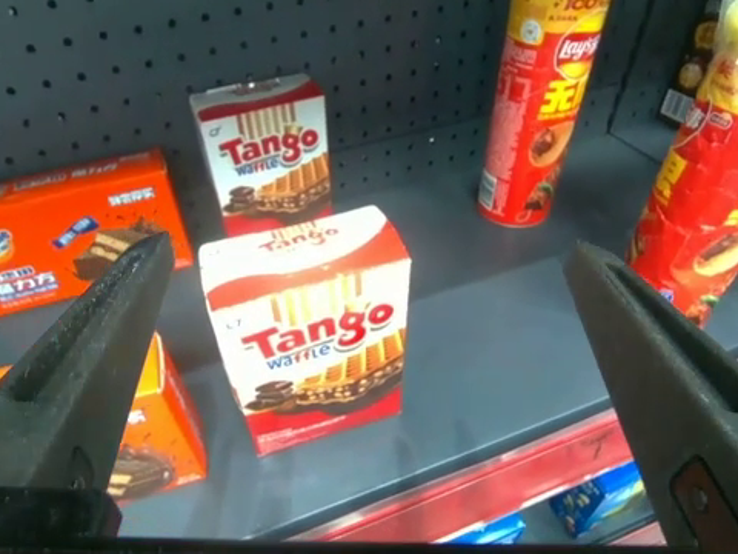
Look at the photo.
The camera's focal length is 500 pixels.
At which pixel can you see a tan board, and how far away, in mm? I can't answer that: there isn't a tan board in the photo.
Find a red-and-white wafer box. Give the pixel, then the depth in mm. x=305, y=333, 249 mm
